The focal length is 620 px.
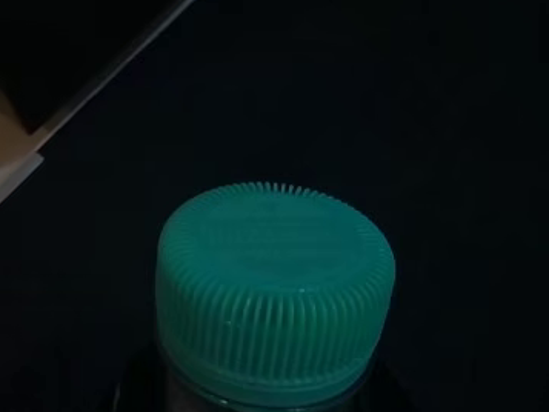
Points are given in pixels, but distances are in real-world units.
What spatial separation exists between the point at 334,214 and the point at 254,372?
2.4cm

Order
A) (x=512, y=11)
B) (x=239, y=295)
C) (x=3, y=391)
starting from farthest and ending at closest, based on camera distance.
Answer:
1. (x=512, y=11)
2. (x=3, y=391)
3. (x=239, y=295)

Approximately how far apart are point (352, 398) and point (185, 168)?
640 mm

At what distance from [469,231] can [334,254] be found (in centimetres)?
70.3

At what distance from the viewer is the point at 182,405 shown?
0.247 feet

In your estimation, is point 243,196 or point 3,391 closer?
point 243,196

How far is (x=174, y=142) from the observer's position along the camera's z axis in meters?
0.711

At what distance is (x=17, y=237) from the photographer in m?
0.653

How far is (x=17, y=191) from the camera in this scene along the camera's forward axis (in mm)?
668

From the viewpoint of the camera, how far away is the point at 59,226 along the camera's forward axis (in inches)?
26.12

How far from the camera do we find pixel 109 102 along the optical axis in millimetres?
713

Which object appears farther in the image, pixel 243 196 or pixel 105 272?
pixel 105 272

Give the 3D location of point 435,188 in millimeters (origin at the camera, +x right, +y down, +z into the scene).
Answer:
(184, -20, 754)

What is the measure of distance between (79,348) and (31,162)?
217mm

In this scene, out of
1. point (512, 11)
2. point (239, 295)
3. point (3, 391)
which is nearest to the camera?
point (239, 295)

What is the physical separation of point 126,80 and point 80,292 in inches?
10.07

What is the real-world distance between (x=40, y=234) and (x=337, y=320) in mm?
646

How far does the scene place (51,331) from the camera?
2.069 feet

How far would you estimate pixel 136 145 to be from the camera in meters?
0.703

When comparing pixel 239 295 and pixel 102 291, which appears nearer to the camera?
pixel 239 295

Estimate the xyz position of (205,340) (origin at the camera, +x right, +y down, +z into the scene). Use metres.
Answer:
(-0.008, 0.015, 0.069)

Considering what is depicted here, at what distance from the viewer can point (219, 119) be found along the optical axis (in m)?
0.728

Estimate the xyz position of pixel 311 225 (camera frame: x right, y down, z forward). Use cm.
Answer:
(0.4, 0.2, 7.8)
